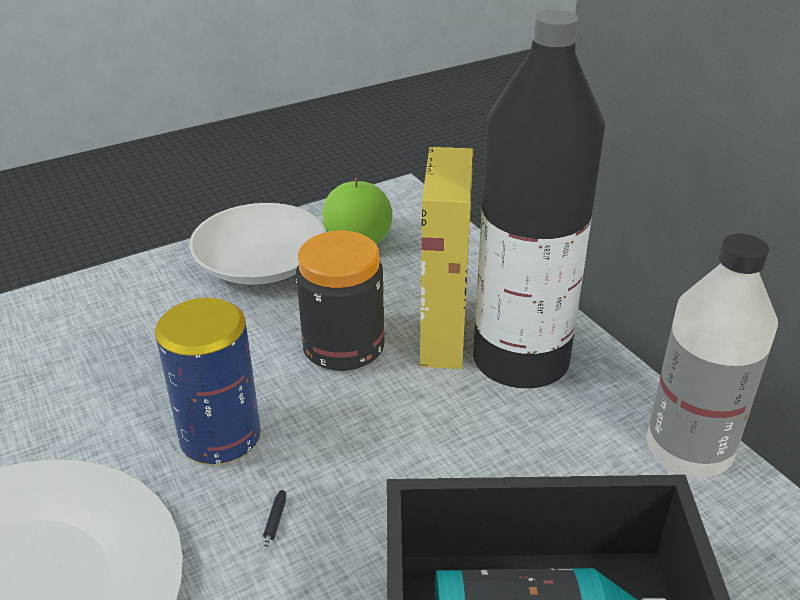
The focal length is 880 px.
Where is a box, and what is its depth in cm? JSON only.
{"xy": [445, 256], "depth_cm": 71.4}
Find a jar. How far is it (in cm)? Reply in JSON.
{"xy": [340, 300], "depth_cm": 73.0}
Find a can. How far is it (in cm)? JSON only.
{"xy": [209, 379], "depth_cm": 63.9}
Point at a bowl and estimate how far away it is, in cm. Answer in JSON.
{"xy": [254, 242], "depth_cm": 94.5}
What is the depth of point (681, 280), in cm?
107.4
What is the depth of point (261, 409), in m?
0.75
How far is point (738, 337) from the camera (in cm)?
60.3
